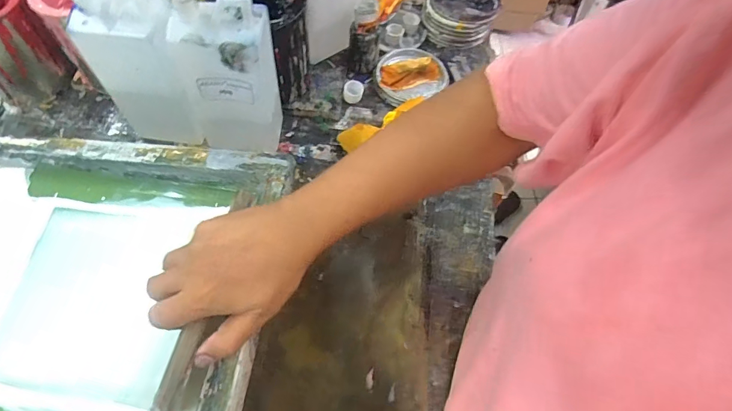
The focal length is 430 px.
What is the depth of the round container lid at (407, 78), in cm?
62.0
